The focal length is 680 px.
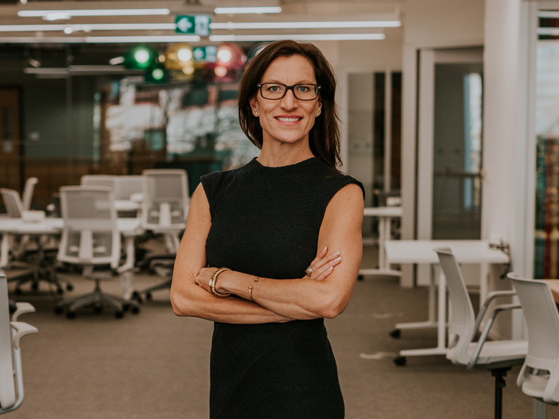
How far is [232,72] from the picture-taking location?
9734 millimetres

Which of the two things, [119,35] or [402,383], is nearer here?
[402,383]

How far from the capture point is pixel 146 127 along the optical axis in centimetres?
1272

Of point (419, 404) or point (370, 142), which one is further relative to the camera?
point (370, 142)

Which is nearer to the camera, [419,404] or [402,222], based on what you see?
[419,404]

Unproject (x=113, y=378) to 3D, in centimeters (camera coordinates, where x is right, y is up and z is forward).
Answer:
(-108, -110, 439)

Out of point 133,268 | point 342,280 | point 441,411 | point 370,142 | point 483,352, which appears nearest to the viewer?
point 342,280

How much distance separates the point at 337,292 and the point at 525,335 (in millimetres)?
3581

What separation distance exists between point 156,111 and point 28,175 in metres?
2.72

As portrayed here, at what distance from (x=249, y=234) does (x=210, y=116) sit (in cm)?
1130

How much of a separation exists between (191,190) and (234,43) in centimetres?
309

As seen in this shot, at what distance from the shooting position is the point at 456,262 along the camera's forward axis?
3332mm

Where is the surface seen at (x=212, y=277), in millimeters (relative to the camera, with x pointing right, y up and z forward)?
(-156, -156, 1564)

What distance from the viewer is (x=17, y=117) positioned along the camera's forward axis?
1294 centimetres

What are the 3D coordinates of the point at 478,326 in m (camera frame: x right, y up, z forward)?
(0.96, -0.56, 3.27)

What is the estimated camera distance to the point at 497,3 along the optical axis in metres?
5.44

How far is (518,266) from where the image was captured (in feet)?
15.6

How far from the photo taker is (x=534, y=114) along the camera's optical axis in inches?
187

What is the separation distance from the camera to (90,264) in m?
6.04

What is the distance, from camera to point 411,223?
772 centimetres

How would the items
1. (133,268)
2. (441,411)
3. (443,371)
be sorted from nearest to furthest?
(441,411)
(443,371)
(133,268)

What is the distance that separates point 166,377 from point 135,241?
4.56m

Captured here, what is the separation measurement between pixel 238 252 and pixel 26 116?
12.5 meters
